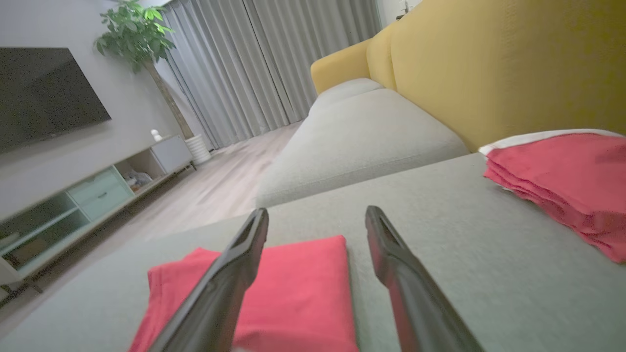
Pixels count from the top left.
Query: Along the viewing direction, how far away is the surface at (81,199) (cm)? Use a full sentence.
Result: The z-distance from the camera to the surface at (81,199) is 170.7 cm.
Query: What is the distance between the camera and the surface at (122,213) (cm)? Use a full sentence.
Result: The surface at (122,213) sits 239.0 cm from the camera.
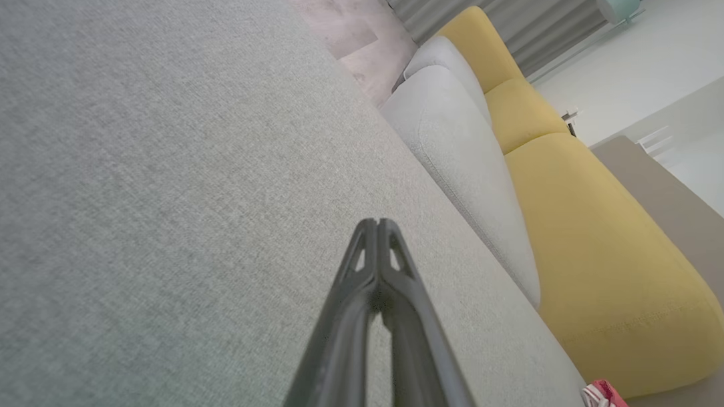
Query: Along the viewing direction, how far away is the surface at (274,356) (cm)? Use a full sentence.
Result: The z-distance from the camera to the surface at (274,356) is 14.8 cm.
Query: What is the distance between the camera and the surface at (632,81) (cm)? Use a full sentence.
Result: The surface at (632,81) sits 190.1 cm from the camera.
